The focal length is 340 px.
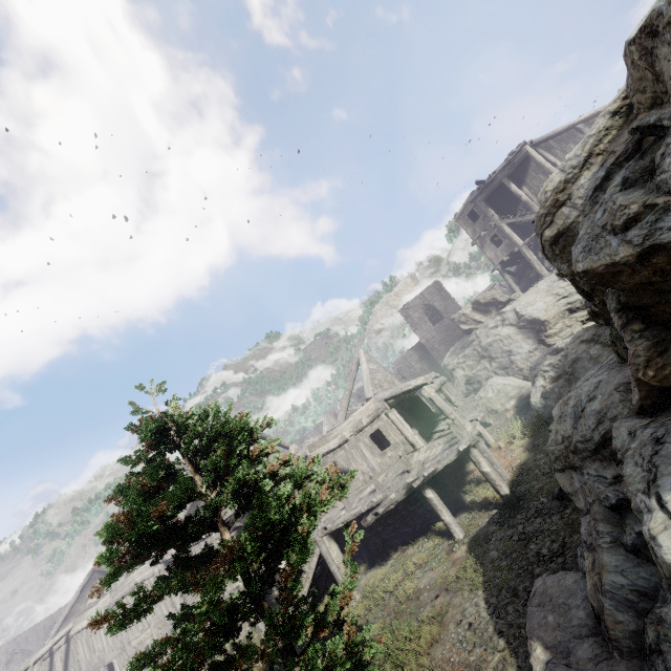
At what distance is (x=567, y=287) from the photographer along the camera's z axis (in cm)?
1998

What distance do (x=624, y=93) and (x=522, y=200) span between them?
2420 cm

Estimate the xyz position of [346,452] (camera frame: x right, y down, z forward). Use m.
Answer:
(0.52, 5.56, 15.95)

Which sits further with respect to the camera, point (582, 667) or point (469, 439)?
point (469, 439)

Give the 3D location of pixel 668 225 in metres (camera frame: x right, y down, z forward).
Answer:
(2.95, -0.97, 2.97)

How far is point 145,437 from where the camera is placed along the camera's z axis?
5.86 m

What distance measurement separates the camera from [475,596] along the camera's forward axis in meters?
8.58

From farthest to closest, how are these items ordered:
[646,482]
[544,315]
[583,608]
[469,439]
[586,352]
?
[544,315], [586,352], [469,439], [583,608], [646,482]

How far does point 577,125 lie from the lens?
76.0 feet

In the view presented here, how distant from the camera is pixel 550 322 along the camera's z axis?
19500 mm

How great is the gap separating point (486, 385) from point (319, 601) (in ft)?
49.8

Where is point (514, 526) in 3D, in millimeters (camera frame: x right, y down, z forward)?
(5378, 5757, 10094)

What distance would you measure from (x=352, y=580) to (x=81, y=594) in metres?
33.9

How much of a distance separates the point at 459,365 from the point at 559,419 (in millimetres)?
19863

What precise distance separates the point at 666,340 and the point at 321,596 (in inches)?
675

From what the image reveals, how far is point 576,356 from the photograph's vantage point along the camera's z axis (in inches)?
484

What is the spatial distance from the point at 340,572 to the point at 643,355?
1322 cm

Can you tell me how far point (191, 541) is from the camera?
5.63 m

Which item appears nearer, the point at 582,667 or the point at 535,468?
the point at 582,667

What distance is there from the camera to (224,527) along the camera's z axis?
6.22 metres

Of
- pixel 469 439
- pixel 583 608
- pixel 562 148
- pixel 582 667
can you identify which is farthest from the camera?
pixel 562 148

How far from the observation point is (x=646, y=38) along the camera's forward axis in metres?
3.03

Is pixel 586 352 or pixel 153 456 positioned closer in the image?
pixel 153 456
